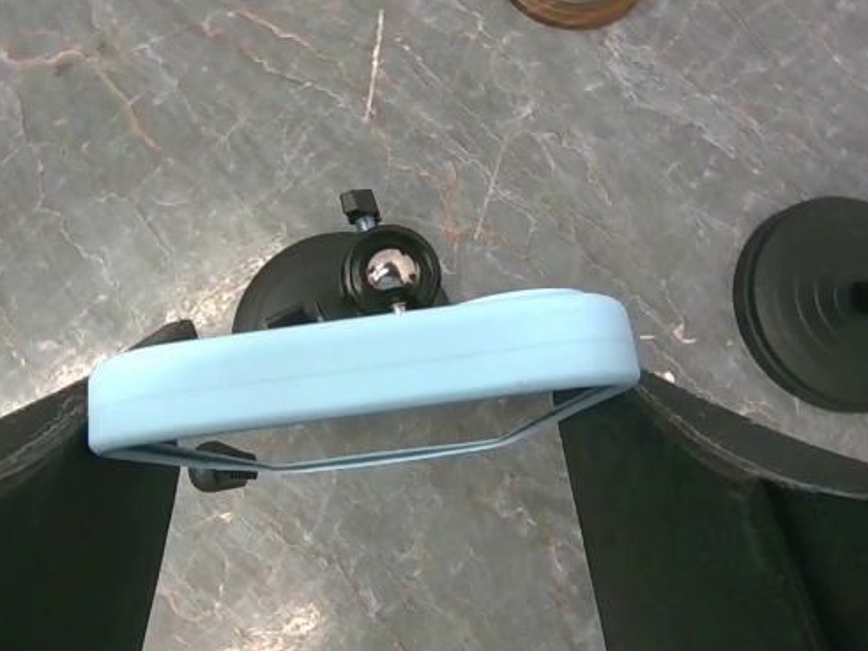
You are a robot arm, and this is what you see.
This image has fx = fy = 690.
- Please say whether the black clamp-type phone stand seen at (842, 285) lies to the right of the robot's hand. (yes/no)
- yes
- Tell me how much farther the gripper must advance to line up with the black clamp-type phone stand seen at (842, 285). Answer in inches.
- In the gripper's forward direction, the gap from the tips to the black clamp-type phone stand seen at (842, 285) measures 5.0 in.
